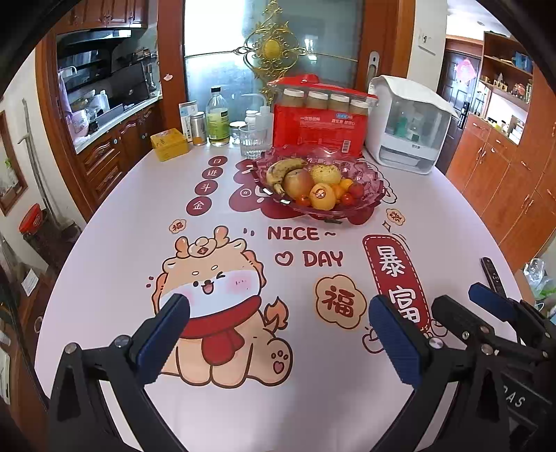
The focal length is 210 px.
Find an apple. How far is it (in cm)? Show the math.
Pixel: (298, 181)
Edges: (291, 170), (305, 197)
Span in the image = sqrt((305 - 291)**2 + (197 - 170)**2) = 30 px
Actual span ~ 6.2 cm
Distance = focal length * actual span / span in the image = 210 * 6.2 / 30 = 43.4 cm
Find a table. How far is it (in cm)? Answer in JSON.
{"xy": [115, 243], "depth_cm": 34.8}
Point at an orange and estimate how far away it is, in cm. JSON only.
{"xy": [322, 196], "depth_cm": 39.1}
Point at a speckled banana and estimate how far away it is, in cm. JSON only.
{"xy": [283, 169], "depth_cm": 43.1}
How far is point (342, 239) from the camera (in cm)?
38.4
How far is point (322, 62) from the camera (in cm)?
53.9
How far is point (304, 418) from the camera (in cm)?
18.4
